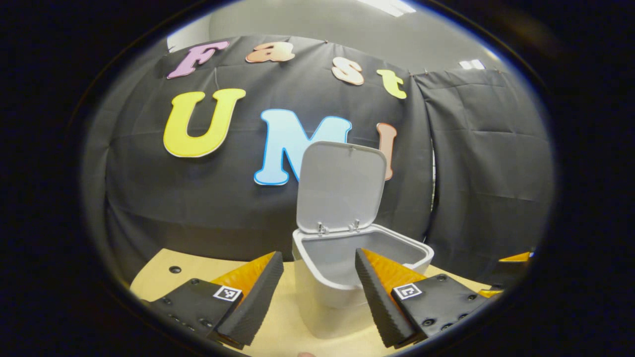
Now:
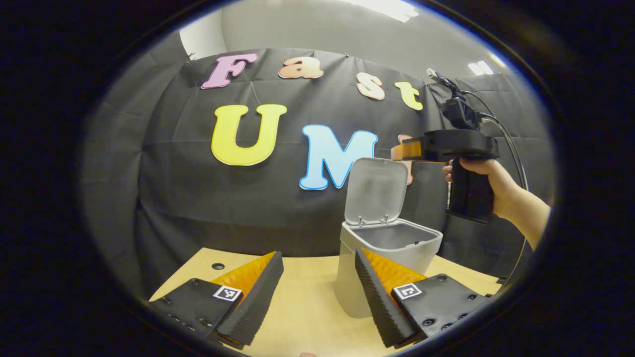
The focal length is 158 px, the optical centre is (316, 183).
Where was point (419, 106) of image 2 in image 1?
[403, 95]
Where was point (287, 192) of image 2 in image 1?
[242, 188]
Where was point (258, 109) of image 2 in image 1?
[214, 94]
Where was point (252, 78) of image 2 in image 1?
[217, 64]
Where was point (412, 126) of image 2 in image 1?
[393, 114]
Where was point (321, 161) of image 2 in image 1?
[281, 151]
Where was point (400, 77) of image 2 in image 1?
[383, 65]
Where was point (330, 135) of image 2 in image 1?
[294, 120]
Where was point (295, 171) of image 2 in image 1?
[251, 163]
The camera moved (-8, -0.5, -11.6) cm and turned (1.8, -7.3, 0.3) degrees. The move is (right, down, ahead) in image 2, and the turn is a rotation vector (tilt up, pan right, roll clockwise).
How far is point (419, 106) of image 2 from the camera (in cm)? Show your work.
Match in image 1: (403, 95)
Lens distortion: too large to triangulate
Depth by eye ≈ 84.4 cm
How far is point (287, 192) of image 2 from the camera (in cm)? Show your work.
Match in image 1: (242, 188)
Lens distortion: too large to triangulate
Depth by eye ≈ 69.0 cm
